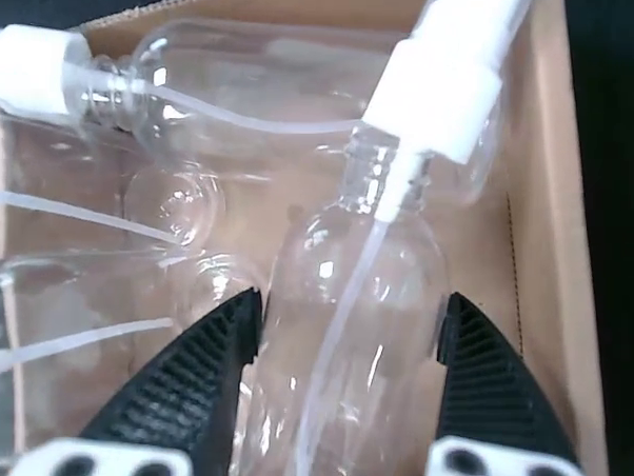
From the viewpoint of this photo, the surface at 593,451 is 0.089 m away.
Looking through the camera, the surface at 501,157 is about 0.135 m away.
The Euclidean distance from the surface at 47,51 to the surface at 593,451 measures 0.154 m.
Of the surface at 321,86 and the surface at 569,205, the one sitting further away is the surface at 321,86.
